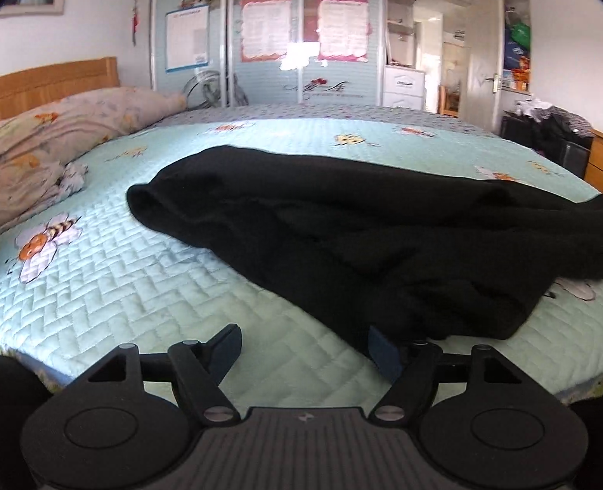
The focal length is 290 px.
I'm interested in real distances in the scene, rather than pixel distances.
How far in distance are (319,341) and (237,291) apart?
0.245 feet

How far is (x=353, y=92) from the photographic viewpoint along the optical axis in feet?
7.693

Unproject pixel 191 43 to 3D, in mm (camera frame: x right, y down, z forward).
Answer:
(-1018, -1894, 2076)

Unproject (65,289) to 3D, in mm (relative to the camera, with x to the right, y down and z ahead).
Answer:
(-224, 38, 205)

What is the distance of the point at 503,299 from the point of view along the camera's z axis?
150 mm

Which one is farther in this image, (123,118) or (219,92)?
(219,92)

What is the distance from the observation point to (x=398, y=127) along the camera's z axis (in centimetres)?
86.5

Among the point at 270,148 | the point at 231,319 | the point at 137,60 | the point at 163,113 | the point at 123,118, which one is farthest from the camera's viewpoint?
the point at 137,60

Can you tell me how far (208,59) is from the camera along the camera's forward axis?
7.145ft

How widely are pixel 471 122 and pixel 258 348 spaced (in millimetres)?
3524

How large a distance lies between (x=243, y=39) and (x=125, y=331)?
275.2 centimetres

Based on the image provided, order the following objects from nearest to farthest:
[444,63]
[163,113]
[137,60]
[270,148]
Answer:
[270,148]
[163,113]
[137,60]
[444,63]

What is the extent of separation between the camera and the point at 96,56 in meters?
1.349

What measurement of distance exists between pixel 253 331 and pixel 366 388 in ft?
0.254

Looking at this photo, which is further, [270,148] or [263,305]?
[270,148]

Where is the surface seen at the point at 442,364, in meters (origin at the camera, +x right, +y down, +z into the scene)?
(0.049, 0.041, 0.085)

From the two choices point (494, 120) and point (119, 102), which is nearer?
point (119, 102)

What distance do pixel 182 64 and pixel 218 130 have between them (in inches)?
83.18

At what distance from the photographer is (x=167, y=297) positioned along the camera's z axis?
0.658 feet

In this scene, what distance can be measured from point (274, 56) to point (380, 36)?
0.966 m

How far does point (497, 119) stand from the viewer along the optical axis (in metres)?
2.176

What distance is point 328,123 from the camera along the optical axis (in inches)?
34.45

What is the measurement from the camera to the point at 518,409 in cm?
4.8
